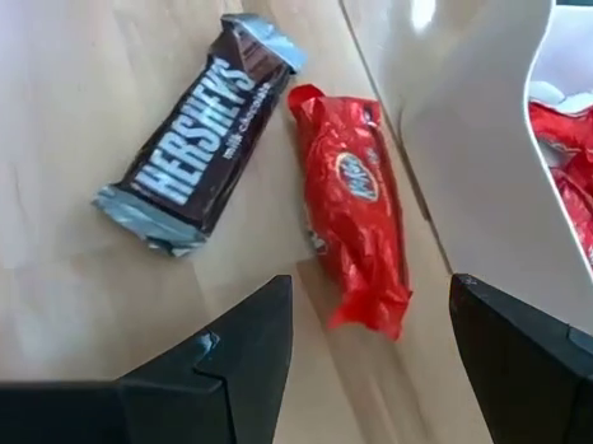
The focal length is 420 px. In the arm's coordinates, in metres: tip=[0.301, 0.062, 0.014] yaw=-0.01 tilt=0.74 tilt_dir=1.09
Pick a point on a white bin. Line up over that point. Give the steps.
White bin: pixel (474, 153)
Where the gripper would land: (369, 299)
Offset right in the picture ≈ 0.034 m
Offset up in the picture ≈ 0.046 m
Picture right, in the arm's axes = (cos(yaw), sin(yaw)) = (cos(-0.01), sin(-0.01)) = (1.000, -0.010)
Picture up, in the arm's axes = (-sin(yaw), cos(yaw)) = (0.010, 1.000)
Move = offset right × picture right + offset up × picture up = 0.034 × (1.000, -0.010) + 0.046 × (0.010, 1.000) = (0.034, 0.046) m
Goal = tip + move = (0.301, 0.062) + (0.034, 0.046) = (0.335, 0.108) m
Length of the move = √(0.034² + 0.046²) = 0.057 m
Lined up to begin with (within 0.02 m)? 0.057 ≥ 0.02, so no
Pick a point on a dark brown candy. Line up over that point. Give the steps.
Dark brown candy: pixel (200, 132)
Where the gripper would land: (369, 299)
Offset right in the picture ≈ -0.049 m
Offset up in the picture ≈ 0.048 m
Picture right, in the arm's axes = (cos(yaw), sin(yaw)) = (cos(-0.01), sin(-0.01)) = (1.000, -0.010)
Picture up, in the arm's axes = (-sin(yaw), cos(yaw)) = (0.010, 1.000)
Move = offset right × picture right + offset up × picture up = -0.049 × (1.000, -0.010) + 0.048 × (0.010, 1.000) = (-0.049, 0.048) m
Goal = tip + move = (0.301, 0.062) + (-0.049, 0.048) = (0.252, 0.110) m
Length of the move = √((-0.049)² + 0.048²) = 0.069 m
Lined up to begin with (within 0.02 m)? 0.069 ≥ 0.02, so no
